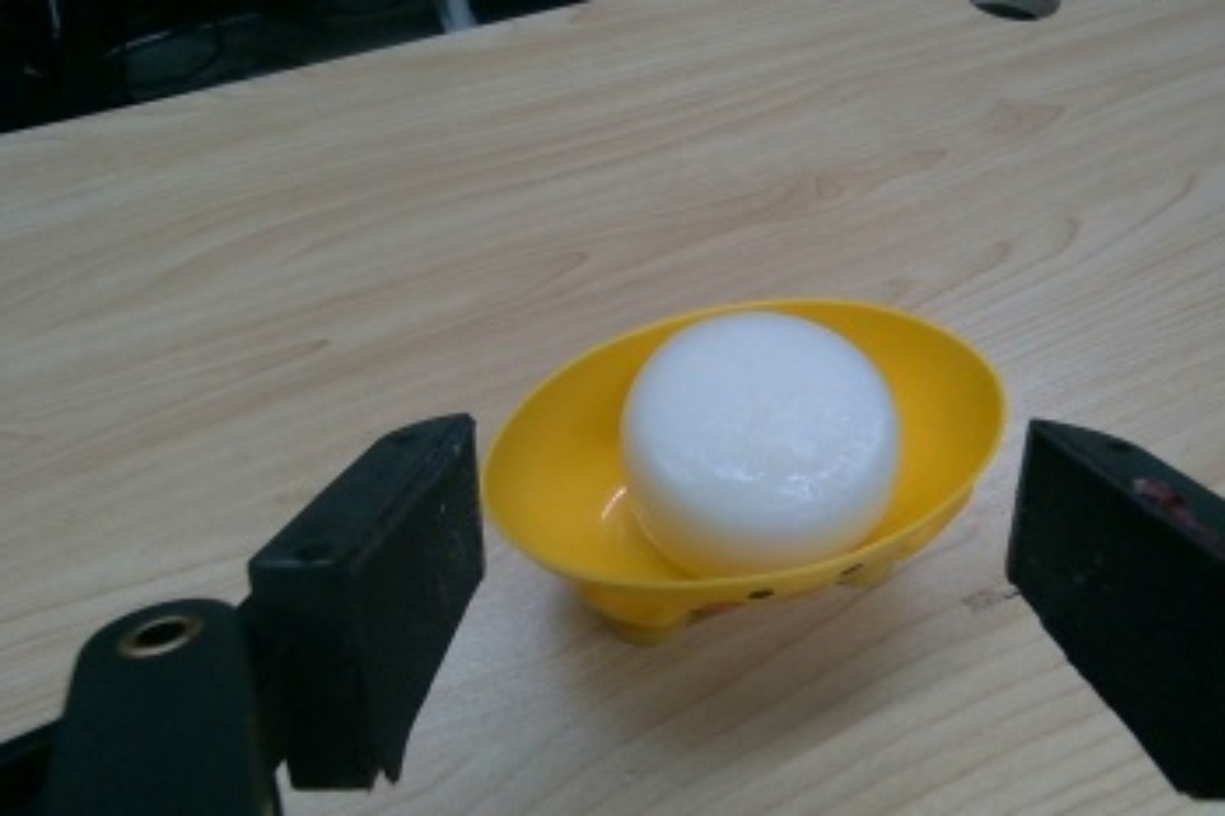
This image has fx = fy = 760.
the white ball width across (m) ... 0.06
